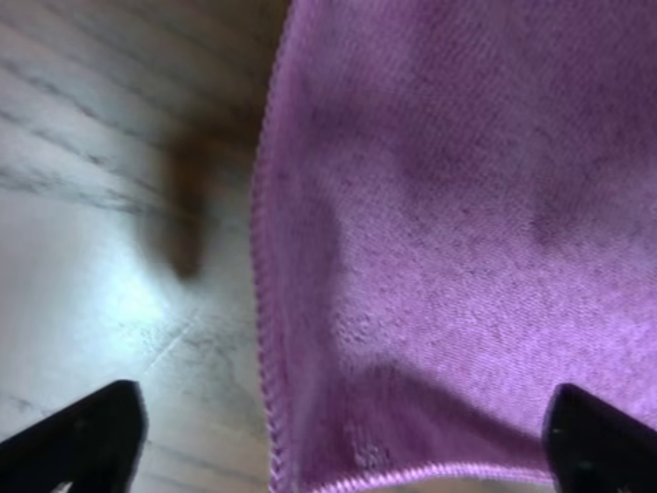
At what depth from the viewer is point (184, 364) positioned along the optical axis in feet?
0.425

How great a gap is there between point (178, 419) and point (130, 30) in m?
0.108

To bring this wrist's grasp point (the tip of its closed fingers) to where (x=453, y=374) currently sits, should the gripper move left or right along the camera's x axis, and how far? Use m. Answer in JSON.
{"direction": "right", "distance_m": 0.040}

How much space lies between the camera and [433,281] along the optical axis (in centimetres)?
13.0

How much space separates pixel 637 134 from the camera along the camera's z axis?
120 millimetres

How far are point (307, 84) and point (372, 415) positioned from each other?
96 mm

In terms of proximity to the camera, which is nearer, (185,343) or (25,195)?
(25,195)

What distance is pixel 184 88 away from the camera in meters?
0.100

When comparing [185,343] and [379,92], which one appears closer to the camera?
[379,92]

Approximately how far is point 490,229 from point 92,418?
10.5cm

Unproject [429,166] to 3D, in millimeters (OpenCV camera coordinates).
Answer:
(26, -21, 115)

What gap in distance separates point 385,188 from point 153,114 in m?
0.058

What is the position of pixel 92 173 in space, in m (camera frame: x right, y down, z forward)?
(-0.055, -0.017, 0.104)

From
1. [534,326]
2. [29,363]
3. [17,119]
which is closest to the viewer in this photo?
[17,119]

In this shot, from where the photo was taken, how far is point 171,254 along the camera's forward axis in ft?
0.377

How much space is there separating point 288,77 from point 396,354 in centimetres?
8.6

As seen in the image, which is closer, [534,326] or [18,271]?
[18,271]

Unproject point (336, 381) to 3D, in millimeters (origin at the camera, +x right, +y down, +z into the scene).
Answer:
(2, 40, 131)

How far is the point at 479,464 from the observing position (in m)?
0.149

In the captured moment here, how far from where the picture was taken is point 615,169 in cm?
12.4

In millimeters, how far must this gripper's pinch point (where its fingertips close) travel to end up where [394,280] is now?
44

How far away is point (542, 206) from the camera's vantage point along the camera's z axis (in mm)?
125

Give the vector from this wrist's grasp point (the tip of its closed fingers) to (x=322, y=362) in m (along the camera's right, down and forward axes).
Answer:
(-0.003, -0.001, 0.032)

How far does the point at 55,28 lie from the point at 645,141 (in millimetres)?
149

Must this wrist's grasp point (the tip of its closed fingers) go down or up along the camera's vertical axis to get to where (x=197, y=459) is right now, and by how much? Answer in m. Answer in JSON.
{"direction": "down", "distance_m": 0.036}

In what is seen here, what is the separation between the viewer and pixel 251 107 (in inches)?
4.07

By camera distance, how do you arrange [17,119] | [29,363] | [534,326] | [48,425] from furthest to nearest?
[534,326] > [29,363] > [17,119] > [48,425]
